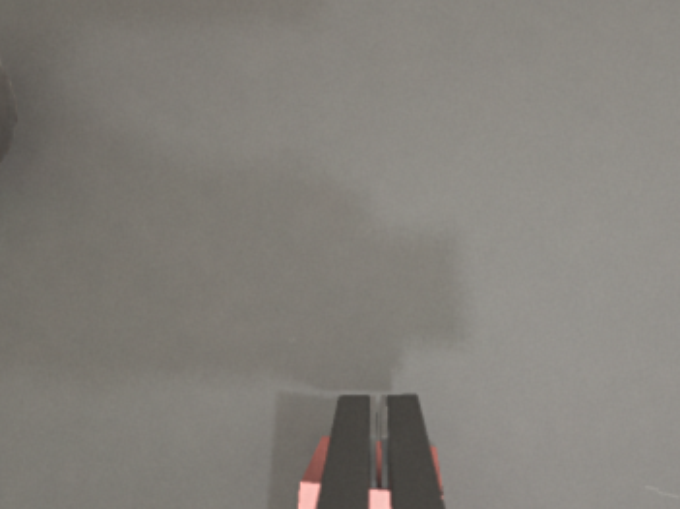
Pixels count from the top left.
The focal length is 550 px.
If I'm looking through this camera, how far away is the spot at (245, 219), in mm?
133 mm

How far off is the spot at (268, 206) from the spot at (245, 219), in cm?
0.6 cm

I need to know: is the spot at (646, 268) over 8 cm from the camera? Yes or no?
yes

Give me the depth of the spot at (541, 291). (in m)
0.124 m

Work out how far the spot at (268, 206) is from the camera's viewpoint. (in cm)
13.2 cm

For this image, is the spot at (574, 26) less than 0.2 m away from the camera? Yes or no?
yes

